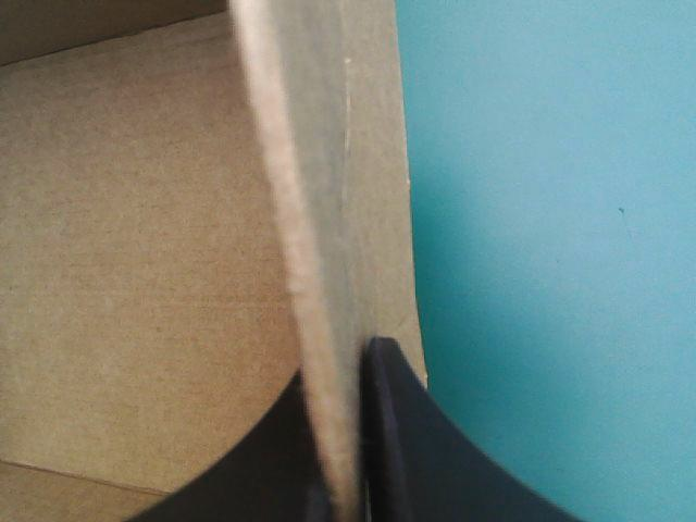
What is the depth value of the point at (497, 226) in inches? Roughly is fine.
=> 10
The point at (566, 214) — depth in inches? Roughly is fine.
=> 10
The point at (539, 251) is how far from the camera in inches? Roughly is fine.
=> 10
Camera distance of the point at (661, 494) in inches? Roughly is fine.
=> 9
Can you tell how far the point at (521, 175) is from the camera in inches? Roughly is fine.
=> 10
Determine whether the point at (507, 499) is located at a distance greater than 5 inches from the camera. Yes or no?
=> No
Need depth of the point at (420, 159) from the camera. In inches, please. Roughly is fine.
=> 11
